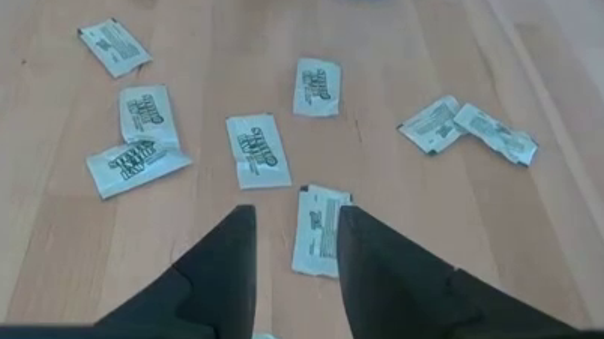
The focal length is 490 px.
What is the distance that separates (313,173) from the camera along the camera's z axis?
0.334 meters

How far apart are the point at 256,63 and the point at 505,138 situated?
0.644ft

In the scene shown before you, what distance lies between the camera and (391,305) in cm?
7.9

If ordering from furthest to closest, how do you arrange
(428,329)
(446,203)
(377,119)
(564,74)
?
(564,74), (377,119), (446,203), (428,329)

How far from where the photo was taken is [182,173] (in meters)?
0.315

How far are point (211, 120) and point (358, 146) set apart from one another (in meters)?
0.106

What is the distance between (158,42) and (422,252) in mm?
347

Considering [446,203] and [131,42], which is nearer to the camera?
[446,203]

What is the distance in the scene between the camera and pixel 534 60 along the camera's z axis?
0.448 meters

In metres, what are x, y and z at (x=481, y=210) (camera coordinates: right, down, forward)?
(0.118, 0.027, 0.340)

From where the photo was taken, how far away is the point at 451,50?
43.9cm

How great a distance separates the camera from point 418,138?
368 mm

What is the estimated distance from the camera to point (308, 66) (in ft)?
1.294

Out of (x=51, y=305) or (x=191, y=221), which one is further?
(x=191, y=221)

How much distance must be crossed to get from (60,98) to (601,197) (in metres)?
0.388

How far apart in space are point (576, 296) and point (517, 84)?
0.184 meters

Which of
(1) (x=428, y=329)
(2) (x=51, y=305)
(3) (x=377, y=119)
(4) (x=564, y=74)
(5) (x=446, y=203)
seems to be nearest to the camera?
(1) (x=428, y=329)

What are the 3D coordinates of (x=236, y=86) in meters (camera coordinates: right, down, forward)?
(-0.050, -0.063, 0.369)

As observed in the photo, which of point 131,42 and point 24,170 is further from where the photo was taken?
point 131,42

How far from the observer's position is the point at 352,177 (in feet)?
1.106

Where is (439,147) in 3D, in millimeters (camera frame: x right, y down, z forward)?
(98, -16, 365)

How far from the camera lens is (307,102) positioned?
1.219ft

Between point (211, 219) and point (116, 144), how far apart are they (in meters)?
0.086
